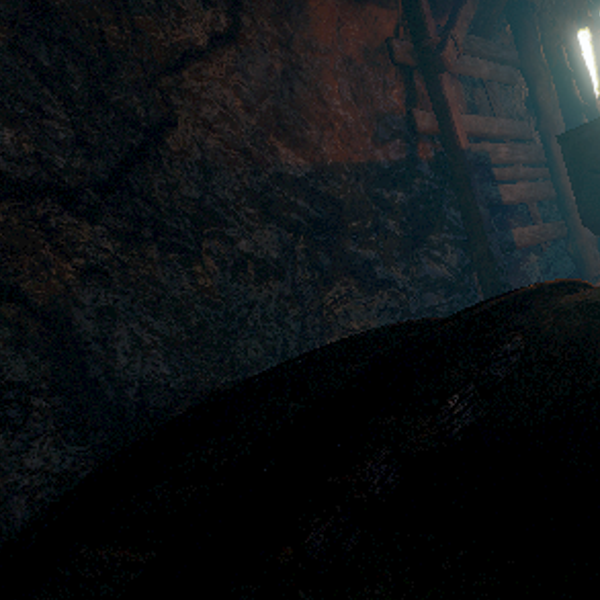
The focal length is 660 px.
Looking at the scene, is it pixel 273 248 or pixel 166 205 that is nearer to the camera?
pixel 166 205

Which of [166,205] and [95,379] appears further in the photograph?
[166,205]

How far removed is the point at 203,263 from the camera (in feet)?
16.3

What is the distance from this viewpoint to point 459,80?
26.6ft

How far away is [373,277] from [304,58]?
209cm

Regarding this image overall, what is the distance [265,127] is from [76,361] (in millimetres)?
2866

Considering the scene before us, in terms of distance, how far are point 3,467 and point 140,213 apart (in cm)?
200

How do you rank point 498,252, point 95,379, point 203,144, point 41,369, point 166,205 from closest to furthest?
point 41,369, point 95,379, point 166,205, point 203,144, point 498,252

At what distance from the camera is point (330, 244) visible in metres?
6.36

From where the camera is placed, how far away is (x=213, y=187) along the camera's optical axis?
17.4 ft

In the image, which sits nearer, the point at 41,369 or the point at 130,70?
the point at 41,369

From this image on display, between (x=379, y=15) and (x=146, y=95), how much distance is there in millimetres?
2848

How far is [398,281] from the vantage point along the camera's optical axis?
22.4 feet

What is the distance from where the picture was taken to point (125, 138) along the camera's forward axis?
4.72 m

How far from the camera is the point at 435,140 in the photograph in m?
7.55

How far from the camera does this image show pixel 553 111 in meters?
8.42

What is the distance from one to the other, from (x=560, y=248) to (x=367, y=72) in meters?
4.57

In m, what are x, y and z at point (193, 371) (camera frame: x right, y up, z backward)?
(-0.62, -0.45, -4.12)

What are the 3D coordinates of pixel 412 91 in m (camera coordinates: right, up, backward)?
(1.24, 2.19, -7.06)

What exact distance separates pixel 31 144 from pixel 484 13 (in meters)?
6.10

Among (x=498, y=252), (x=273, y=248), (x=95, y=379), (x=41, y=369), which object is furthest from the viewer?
(x=498, y=252)

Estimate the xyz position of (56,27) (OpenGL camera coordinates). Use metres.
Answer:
(-1.45, 1.66, -4.50)

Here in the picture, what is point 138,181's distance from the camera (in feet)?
15.4
